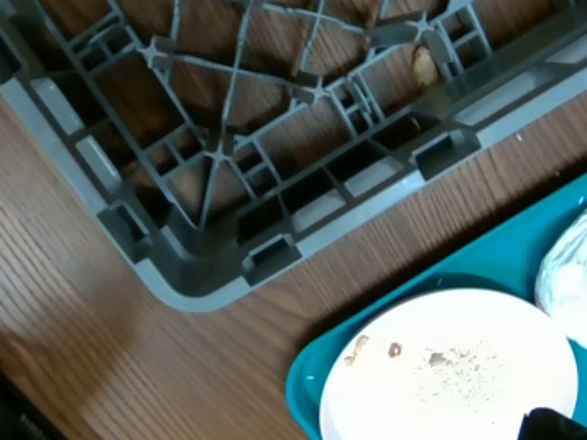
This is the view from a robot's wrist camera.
**Question:** Of the spot at pixel (x=221, y=256) and the spot at pixel (x=76, y=306), which has the smaller depth?
**Answer:** The spot at pixel (x=221, y=256).

**Question:** In this picture, how far from the camera is the spot at pixel (x=300, y=320)? Roughly is fine.
**Answer:** ~15 inches.

**Question:** Tell me: the spot at pixel (x=476, y=28) or the spot at pixel (x=568, y=179), which is nearer the camera?
**Answer:** The spot at pixel (x=476, y=28).

**Question:** Distance of the spot at pixel (x=568, y=179) relative to the spot at pixel (x=221, y=256)? Roughly is fine.
**Answer:** ~10 inches.

**Question:** Camera distance of the spot at pixel (x=87, y=355)? Roughly is fine.
**Answer:** ~14 inches.

**Question:** Looking at this photo, what's the depth of the spot at pixel (x=526, y=165)? Roughly is fine.
**Answer:** ~14 inches.

